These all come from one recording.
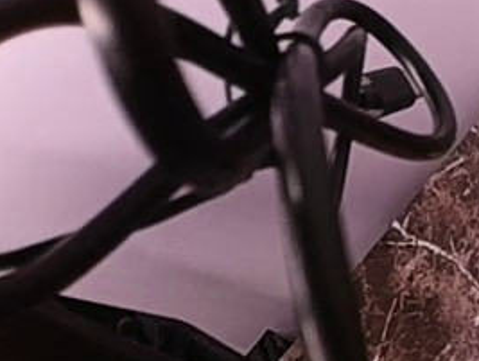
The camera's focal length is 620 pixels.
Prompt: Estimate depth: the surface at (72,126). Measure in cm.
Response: Around 57.8 cm.

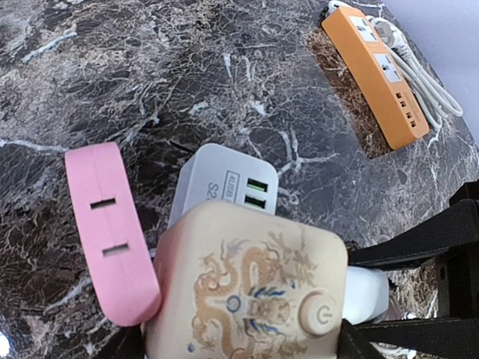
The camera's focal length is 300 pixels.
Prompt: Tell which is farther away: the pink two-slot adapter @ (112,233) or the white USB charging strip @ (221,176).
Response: The white USB charging strip lies farther out.

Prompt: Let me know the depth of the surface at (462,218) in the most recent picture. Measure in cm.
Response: Roughly 10.4 cm from the viewpoint.

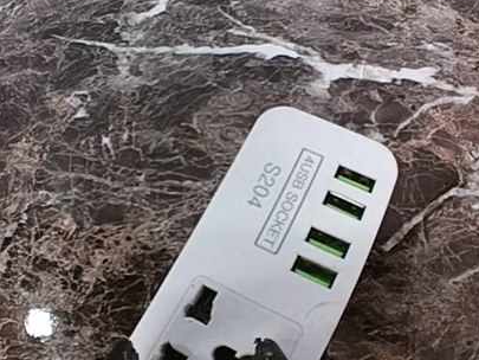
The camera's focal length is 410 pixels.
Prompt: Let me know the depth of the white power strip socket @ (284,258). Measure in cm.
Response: It's 11.3 cm away.

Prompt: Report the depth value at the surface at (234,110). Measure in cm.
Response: Depth: 16.9 cm.

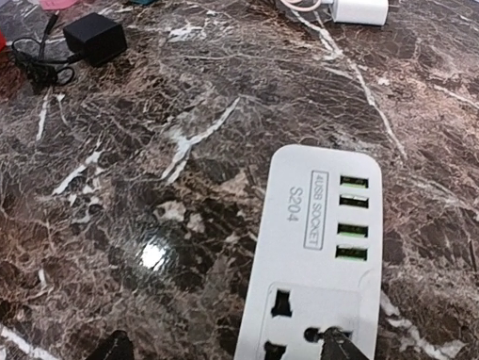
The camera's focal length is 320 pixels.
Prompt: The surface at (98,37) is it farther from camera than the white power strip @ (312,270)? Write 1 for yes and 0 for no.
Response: 1

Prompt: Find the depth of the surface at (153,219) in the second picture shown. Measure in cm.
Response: I'd estimate 15.9 cm.

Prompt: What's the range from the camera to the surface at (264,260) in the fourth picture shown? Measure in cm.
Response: 11.6 cm, roughly.

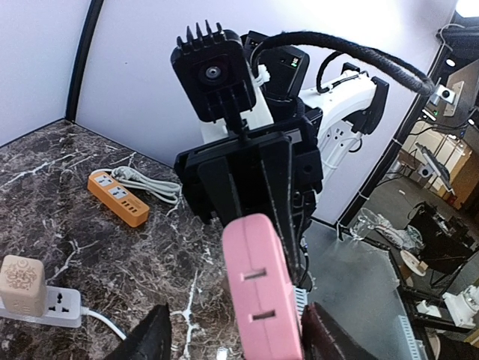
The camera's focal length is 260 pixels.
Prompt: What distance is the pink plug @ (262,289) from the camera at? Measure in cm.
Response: 7.1 cm.

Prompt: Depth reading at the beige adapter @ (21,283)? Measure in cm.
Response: It's about 21.1 cm away.

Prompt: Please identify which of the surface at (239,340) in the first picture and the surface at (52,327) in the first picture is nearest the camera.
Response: I'd say the surface at (52,327) in the first picture.

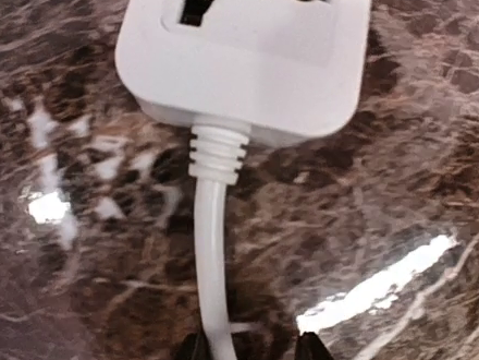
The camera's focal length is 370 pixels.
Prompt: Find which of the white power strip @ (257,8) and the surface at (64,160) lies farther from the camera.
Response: It's the surface at (64,160).

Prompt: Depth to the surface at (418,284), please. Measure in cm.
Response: Roughly 10.8 cm.

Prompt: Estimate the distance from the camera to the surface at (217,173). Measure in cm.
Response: Looks like 8.6 cm.

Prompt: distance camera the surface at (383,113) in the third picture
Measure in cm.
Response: It's about 16.4 cm away.

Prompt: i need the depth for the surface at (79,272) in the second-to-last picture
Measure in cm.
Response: Maybe 35.2 cm.

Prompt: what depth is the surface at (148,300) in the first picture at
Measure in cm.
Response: 64.7 cm.

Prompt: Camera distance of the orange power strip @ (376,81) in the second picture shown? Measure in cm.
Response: 26.2 cm, roughly.

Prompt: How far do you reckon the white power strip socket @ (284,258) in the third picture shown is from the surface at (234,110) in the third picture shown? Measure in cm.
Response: ~7.7 cm

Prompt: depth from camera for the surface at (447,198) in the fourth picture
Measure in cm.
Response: Depth: 15.3 cm.

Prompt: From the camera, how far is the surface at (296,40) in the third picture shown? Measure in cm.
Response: Roughly 18.2 cm.

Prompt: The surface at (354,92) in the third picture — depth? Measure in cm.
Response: It's 16.8 cm away.

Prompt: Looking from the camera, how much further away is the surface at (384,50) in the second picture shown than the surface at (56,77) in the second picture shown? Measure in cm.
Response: The gap is 12.3 cm.

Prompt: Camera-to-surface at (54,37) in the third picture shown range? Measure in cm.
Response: Around 19.6 cm.

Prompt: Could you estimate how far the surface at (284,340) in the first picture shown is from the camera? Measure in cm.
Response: The camera is 64.5 cm from the surface at (284,340) in the first picture shown.

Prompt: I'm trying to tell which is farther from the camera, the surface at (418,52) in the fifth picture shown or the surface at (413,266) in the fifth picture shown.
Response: The more distant is the surface at (413,266) in the fifth picture shown.

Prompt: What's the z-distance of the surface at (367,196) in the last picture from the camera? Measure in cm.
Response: Looks like 10.4 cm.

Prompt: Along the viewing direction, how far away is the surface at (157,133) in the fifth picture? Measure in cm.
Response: The depth is 78.1 cm.

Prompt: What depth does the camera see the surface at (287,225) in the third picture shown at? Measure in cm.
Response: It's about 11.7 cm away.

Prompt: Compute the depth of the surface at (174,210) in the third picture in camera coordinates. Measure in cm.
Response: It's roughly 15.2 cm from the lens.

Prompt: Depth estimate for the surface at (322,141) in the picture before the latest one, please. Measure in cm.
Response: Roughly 48.9 cm from the viewpoint.

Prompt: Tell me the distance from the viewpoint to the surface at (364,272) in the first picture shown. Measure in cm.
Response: The camera is 58.5 cm from the surface at (364,272) in the first picture shown.

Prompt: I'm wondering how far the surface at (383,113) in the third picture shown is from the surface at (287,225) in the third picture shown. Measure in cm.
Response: Roughly 7.8 cm in a straight line.

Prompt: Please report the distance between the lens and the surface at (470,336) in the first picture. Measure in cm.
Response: 41.4 cm, roughly.

